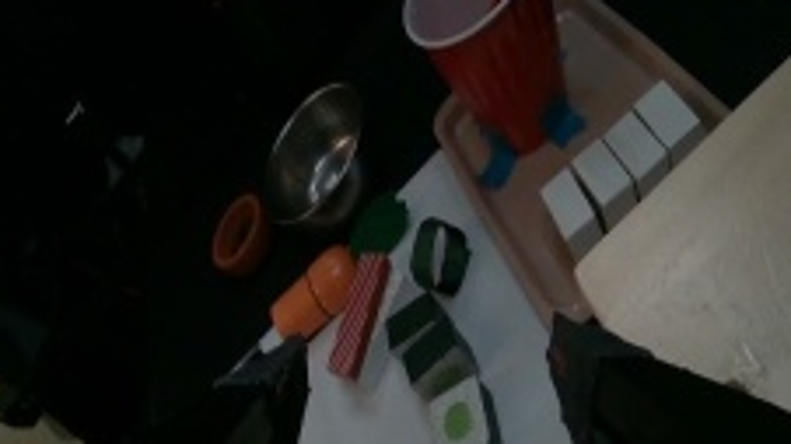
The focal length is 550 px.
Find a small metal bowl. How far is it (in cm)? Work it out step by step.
Pixel: (313, 173)
Edges: (313, 96), (313, 228)
Apparent span = 228 - 96 = 132 px
Real span ≈ 12.2 cm
Depth = focal length × real span / apparent span = 550 × 12.2 / 132 = 50.8 cm
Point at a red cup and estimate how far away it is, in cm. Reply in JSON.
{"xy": [502, 61], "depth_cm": 35.2}
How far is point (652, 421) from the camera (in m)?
0.097
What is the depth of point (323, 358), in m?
0.457
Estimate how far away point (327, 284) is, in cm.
44.9
